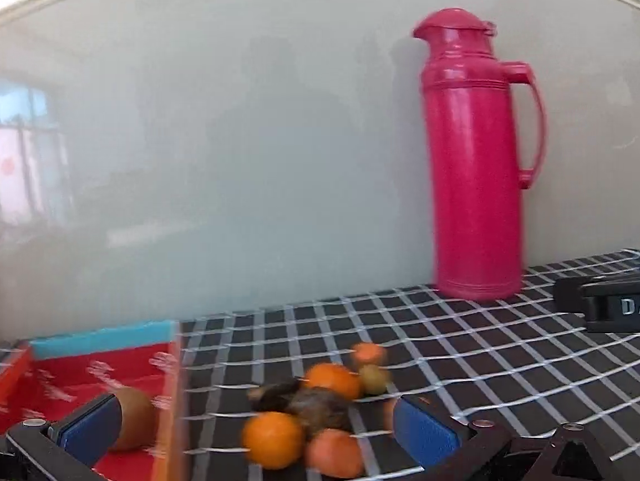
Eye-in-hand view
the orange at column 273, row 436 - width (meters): 0.041
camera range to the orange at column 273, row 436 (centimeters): 25.6
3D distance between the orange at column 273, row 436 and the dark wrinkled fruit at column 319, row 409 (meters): 0.041
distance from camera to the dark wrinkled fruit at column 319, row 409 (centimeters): 27.8
